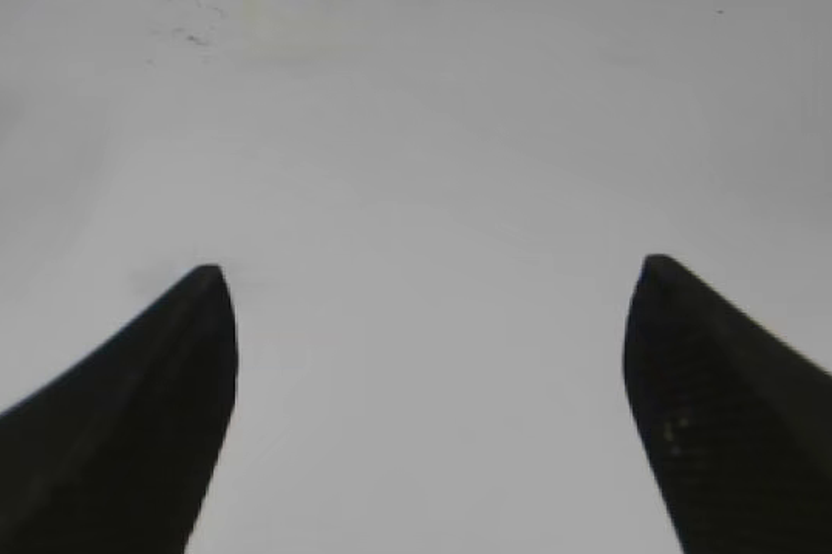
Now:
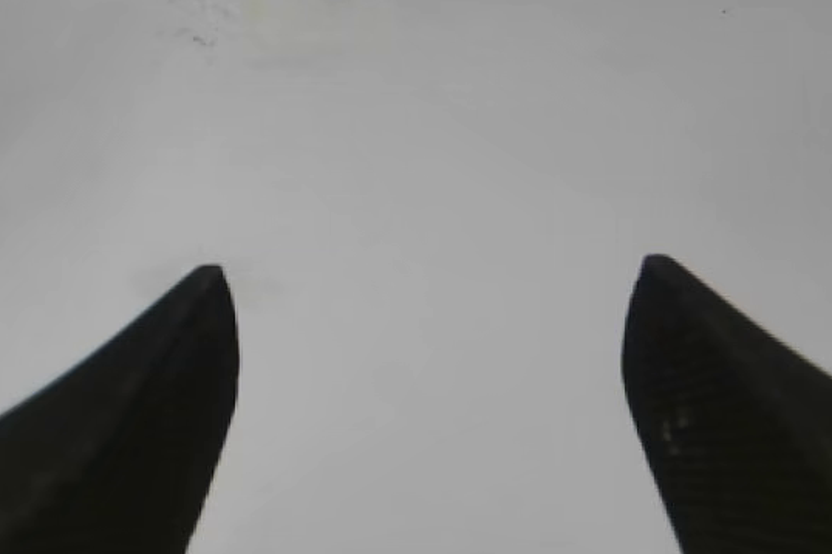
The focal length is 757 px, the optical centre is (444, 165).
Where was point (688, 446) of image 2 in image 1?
on the gripper
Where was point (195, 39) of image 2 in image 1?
[191, 39]
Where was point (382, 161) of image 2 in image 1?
[379, 162]
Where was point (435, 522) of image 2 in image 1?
[430, 524]
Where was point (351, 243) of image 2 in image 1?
[347, 244]
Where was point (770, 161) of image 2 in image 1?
[767, 163]
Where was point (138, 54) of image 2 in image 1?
[134, 54]
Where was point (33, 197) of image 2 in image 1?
[27, 196]
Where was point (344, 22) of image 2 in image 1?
[340, 22]
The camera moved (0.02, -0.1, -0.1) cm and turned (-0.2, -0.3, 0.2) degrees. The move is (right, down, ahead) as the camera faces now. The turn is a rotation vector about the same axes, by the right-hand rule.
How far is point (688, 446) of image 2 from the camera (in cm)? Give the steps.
Match in image 1: it moves with the camera, so can't triangulate
Depth ≈ 9.9 cm
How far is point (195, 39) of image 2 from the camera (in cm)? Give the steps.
Match in image 1: (191, 39)
Lens distortion: small
Corrected for the turn = (191, 39) rotated by (0.2, 0.3, -0.2) degrees = (195, 37)
Parallax in y = 37 - 39 = -2 px, too small to triangulate
Depth ≈ 43.5 cm
